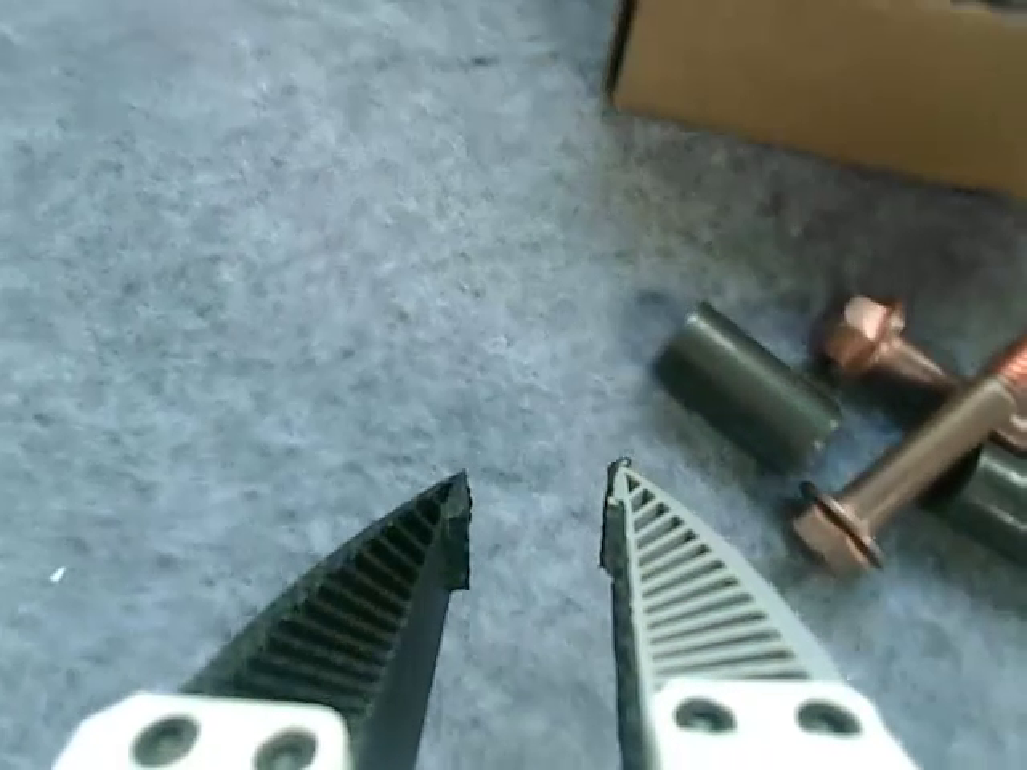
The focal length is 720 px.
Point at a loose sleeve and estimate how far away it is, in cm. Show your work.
Pixel: (746, 385)
Endpoints: (672, 339), (821, 445)
Apparent span = sqrt((821 - 672)^2 + (445 - 339)^2) = 183 px
Real span ≈ 3.3 cm
Depth = focal length * real span / apparent span = 720 * 3.3 / 183 = 13.0 cm
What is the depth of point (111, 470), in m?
0.147
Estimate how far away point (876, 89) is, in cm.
13.6
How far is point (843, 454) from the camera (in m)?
0.148
